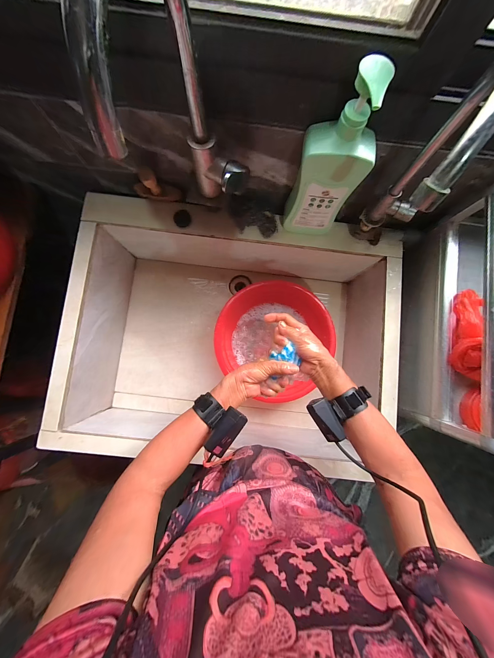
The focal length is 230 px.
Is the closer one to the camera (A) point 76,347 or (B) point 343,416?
(B) point 343,416

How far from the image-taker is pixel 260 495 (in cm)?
31.6

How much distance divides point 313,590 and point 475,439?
34.6cm

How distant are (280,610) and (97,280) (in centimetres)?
61.3

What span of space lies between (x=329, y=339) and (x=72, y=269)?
0.625m

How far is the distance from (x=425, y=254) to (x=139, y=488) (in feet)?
2.256

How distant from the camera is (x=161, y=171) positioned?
465mm

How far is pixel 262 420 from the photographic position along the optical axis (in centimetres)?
65.5

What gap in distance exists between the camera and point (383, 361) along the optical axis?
0.514 metres

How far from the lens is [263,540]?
25.9cm

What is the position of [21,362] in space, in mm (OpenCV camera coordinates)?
(-807, 119, 825)

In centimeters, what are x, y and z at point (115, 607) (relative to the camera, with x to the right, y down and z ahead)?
(-10.5, 22.2, 18.4)

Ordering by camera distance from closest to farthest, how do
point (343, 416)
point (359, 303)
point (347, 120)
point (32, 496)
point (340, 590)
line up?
point (340, 590) → point (347, 120) → point (343, 416) → point (359, 303) → point (32, 496)

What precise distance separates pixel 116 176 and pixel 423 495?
801 mm

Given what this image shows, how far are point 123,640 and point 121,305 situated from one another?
61.0 centimetres

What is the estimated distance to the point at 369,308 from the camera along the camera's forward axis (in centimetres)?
58.6

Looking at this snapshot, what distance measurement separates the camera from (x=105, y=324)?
577 mm

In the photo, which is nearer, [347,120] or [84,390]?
[347,120]

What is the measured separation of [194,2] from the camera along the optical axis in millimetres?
250

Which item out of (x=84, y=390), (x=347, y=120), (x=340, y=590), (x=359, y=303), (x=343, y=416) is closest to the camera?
(x=340, y=590)

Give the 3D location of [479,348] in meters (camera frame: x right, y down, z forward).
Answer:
(0.384, 0.033, 0.381)

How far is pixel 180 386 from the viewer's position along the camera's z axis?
25.69 inches

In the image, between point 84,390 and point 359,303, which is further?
point 359,303
